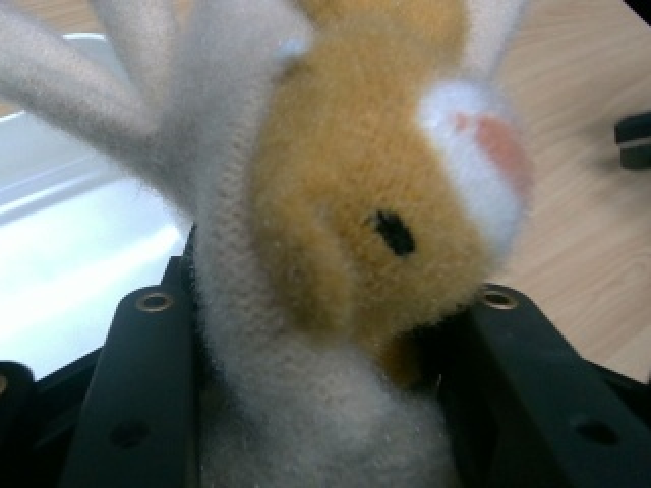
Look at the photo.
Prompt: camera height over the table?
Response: About 277 mm

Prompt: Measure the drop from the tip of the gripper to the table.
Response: About 182 mm

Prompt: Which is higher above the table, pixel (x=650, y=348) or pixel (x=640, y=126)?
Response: Pixel (x=640, y=126)

